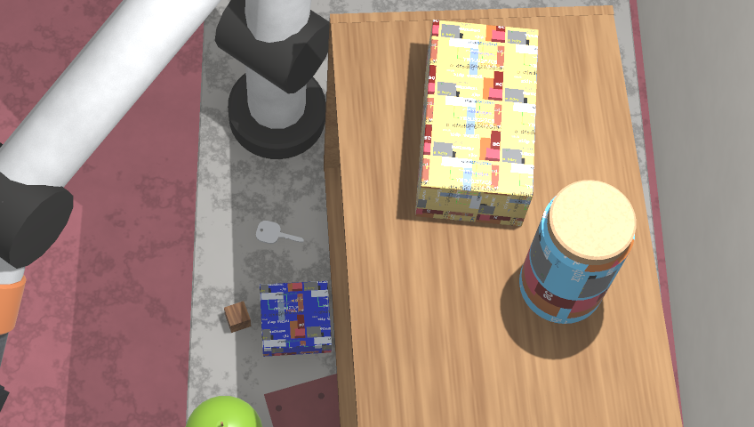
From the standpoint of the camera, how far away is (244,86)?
63.00 inches

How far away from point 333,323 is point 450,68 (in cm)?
41.0

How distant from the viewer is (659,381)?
1172mm

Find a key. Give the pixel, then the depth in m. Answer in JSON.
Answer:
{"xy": [273, 233], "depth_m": 1.559}

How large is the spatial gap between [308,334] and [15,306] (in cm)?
33.3

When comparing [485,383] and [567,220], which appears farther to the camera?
[485,383]

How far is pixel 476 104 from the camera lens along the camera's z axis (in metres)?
1.20

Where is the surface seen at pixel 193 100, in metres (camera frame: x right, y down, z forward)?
(-0.315, -0.193, 2.325)

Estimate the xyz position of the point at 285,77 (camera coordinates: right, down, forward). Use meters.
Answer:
(-0.095, -0.142, 1.420)

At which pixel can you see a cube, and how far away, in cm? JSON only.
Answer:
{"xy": [237, 317], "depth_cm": 149.4}

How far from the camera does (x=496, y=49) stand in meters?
1.23

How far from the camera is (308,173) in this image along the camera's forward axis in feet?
5.24

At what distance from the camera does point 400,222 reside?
1.22m

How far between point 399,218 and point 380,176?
45 millimetres

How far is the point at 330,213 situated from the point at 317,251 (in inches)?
1.81

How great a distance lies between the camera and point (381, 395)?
3.783 ft

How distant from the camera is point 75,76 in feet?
4.04

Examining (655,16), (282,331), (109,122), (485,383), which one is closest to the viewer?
(485,383)

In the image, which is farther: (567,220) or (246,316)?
(246,316)
